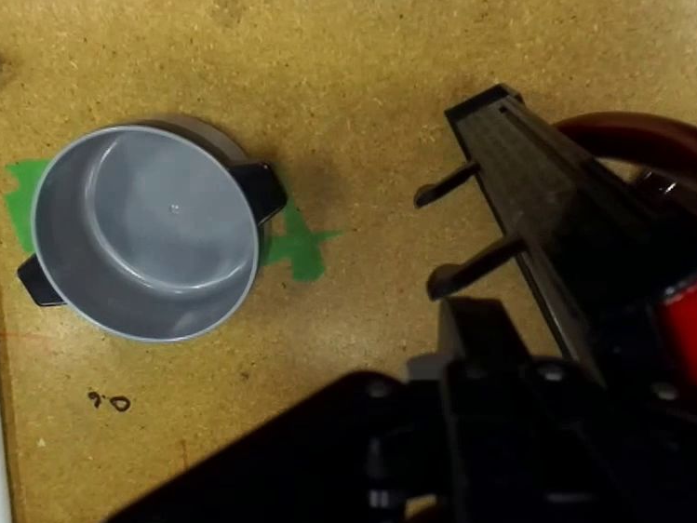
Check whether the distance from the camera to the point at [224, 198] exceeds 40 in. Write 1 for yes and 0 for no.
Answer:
0
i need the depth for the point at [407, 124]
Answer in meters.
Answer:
approximately 0.395 m
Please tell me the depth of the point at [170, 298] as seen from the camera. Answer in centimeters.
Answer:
approximately 43.2 cm
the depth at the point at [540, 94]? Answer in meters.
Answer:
approximately 0.384 m
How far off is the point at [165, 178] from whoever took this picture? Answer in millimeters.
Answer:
approximately 414 mm
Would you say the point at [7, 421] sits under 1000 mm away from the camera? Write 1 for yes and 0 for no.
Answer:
1
